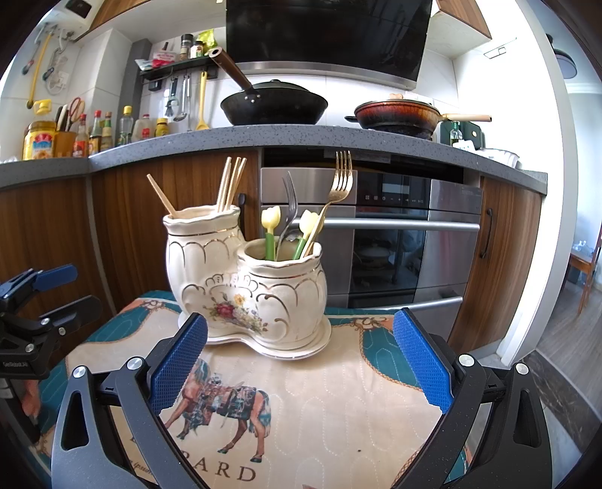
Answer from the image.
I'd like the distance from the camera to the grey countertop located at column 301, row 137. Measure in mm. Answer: approximately 402 millimetres
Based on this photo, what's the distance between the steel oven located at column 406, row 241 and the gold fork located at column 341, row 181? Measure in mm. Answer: approximately 340 millimetres
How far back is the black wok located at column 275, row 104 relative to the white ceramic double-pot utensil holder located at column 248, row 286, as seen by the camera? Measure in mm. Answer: approximately 362 millimetres
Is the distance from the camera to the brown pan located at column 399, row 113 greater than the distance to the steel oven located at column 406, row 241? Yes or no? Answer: yes
